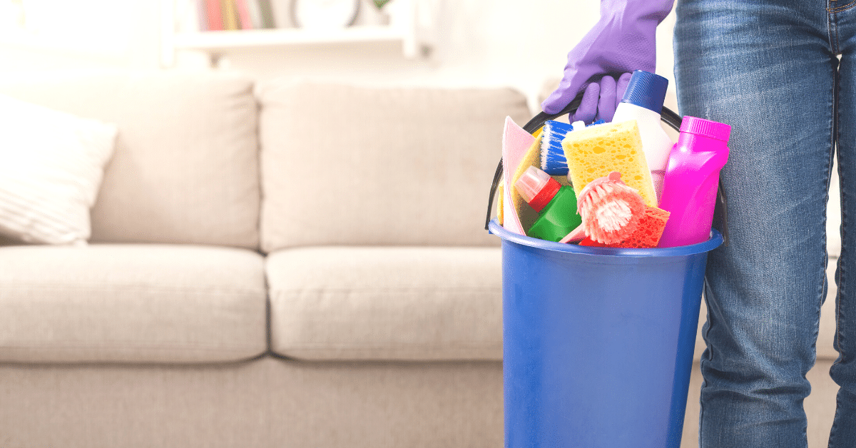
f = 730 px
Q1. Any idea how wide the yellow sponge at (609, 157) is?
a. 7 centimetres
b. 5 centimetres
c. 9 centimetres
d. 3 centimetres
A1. c.

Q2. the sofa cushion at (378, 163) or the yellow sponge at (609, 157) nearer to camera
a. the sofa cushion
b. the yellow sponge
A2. b.

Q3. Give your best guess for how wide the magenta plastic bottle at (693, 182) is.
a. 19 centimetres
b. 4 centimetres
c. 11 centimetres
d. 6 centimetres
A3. d.

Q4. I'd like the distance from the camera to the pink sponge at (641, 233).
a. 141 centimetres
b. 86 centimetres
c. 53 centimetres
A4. b.

